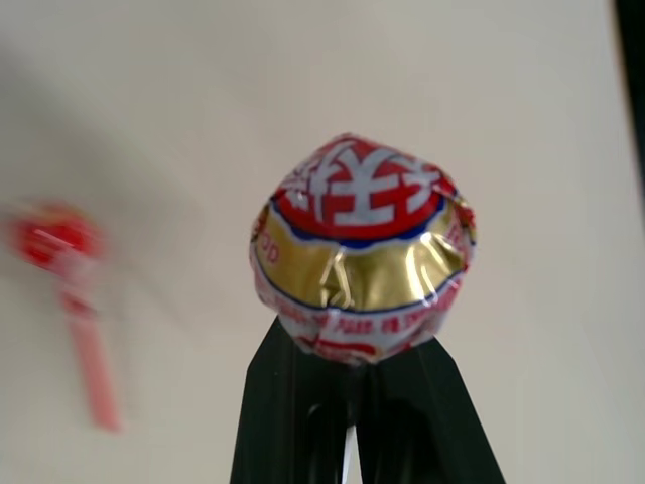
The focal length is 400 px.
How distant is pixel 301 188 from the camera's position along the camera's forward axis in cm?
6.2

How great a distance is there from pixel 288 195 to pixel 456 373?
1.63 inches

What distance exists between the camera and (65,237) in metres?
0.153

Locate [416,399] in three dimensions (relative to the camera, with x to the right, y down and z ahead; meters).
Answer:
(0.016, 0.025, 0.061)

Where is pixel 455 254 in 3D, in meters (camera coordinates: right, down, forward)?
(0.021, 0.002, 0.061)

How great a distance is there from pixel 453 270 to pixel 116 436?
0.154 m

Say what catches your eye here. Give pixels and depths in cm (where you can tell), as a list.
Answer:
- desk (202, 101)
- foil-wrapped lollipop (361, 248): 5.7 cm

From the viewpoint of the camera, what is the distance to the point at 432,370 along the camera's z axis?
0.218 ft

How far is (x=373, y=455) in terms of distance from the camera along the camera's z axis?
0.064 m

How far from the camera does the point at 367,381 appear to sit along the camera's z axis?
66mm

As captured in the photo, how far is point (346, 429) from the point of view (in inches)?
2.53

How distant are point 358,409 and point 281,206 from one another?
0.036 metres

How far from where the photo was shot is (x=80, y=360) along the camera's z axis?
0.159 meters

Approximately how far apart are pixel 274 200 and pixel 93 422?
14.7 centimetres

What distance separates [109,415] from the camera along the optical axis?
157mm
